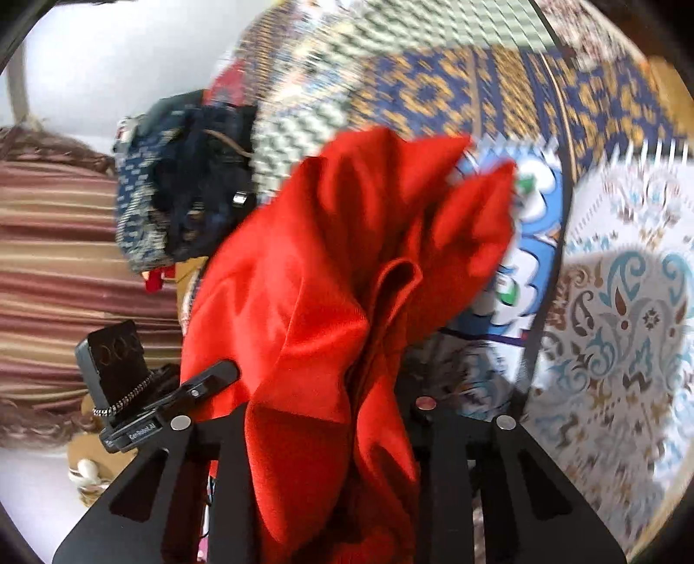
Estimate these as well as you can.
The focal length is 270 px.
### Relative to the camera, is pixel (508, 182) nearer than pixel (212, 173)?
yes

### Work out how far pixel (270, 103) is from the camera's viewpoint. (Unit: cm) Round it.
~27 centimetres

### How far away from the viewer does pixel (183, 420) sit, in cm? Round it.
~7 centimetres

### For this image, determine the depth of pixel (216, 243). (Unit: cm) Round it.
~34 centimetres

